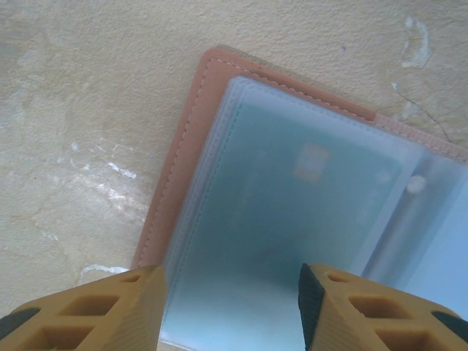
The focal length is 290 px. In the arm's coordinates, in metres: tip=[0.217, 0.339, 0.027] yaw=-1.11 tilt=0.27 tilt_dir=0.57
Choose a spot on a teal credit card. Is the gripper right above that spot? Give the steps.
Teal credit card: at (292, 212)
Where the gripper would land: (235, 267)
Offset right in the image ≈ 0.019 m
Offset up in the image ≈ 0.020 m
Image right, in the arm's axes = (cos(yaw), sin(yaw)) = (cos(-1.11), sin(-1.11)) = (0.445, -0.896)
Image up, in the arm's axes = (-sin(yaw), cos(yaw)) = (0.896, 0.445)
Move = offset right × image right + offset up × image up = 0.019 × (0.445, -0.896) + 0.020 × (0.896, 0.445) = (0.026, -0.008) m
Target = tip + move = (0.217, 0.339) + (0.026, -0.008) = (0.243, 0.331) m
Length of the move = √(0.026² + (-0.008)²) = 0.027 m
Lined up (within 0.02 m)? 0.027 ≥ 0.02, so no
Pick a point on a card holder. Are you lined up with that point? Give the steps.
Card holder: at (181, 157)
Where the gripper would land: (235, 267)
Offset right in the image ≈ -0.019 m
Offset up in the image ≈ 0.038 m
Image right, in the arm's axes = (cos(yaw), sin(yaw)) = (cos(-1.11), sin(-1.11)) = (0.445, -0.896)
Image up, in the arm's axes = (-sin(yaw), cos(yaw)) = (0.896, 0.445)
Move = offset right × image right + offset up × image up = -0.019 × (0.445, -0.896) + 0.038 × (0.896, 0.445) = (0.026, 0.034) m
Target = tip + move = (0.217, 0.339) + (0.026, 0.034) = (0.243, 0.373) m
Length of the move = √(0.026² + 0.034²) = 0.043 m
Lined up (within 0.02 m)? 0.043 ≥ 0.02, so no
